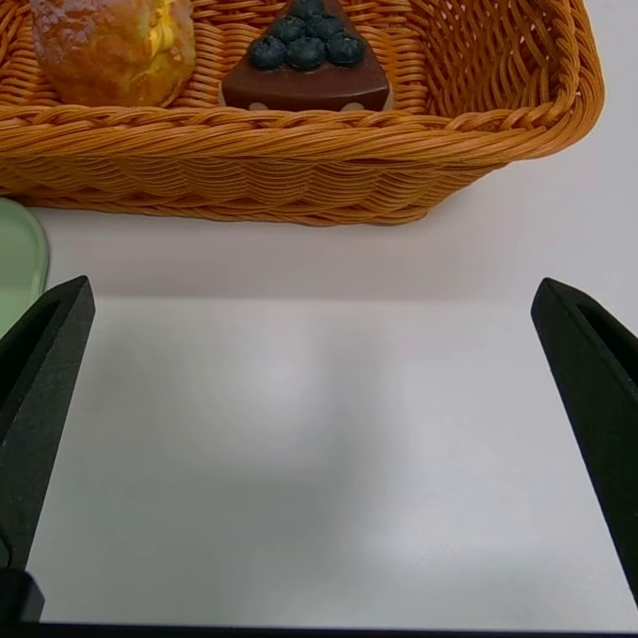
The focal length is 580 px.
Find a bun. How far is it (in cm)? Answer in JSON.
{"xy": [115, 44], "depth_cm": 24.6}
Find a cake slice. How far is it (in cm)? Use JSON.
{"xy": [307, 74], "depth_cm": 23.3}
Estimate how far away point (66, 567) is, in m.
0.206
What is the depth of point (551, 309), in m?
0.119
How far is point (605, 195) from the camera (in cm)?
28.7
